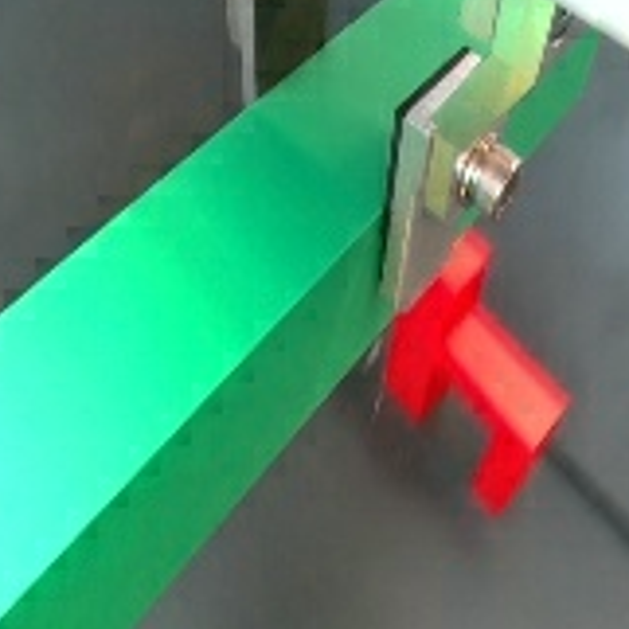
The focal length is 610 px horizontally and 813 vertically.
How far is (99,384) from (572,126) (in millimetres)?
316

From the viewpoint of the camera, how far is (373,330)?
169 mm

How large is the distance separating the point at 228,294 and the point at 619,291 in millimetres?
298

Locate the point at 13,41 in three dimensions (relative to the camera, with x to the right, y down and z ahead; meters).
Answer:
(-0.173, -0.118, 0.348)

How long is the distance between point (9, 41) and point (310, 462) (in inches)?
9.97

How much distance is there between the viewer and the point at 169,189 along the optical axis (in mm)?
141

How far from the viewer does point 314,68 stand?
0.540 feet

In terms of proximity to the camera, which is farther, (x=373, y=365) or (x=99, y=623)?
(x=373, y=365)

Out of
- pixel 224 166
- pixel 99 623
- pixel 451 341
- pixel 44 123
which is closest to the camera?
pixel 99 623

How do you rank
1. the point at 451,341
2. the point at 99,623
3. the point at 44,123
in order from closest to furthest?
the point at 99,623
the point at 451,341
the point at 44,123

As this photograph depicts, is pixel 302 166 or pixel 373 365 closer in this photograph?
pixel 302 166

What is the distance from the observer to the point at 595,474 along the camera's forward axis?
1.221 ft

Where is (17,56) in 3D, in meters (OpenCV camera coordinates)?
(-0.172, -0.112, 0.350)

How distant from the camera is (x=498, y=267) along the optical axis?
16.27 inches

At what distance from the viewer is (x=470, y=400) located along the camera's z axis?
326mm

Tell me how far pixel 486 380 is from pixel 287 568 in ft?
0.437

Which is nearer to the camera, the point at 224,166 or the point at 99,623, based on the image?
the point at 99,623

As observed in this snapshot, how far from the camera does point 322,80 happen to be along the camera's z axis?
0.163 metres

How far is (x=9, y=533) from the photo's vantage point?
101 millimetres

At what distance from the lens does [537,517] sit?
35.8 centimetres

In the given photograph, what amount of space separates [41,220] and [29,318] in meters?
0.270

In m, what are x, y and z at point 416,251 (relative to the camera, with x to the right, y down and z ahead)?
(0.024, -0.011, 0.144)

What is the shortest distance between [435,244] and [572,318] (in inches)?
10.22
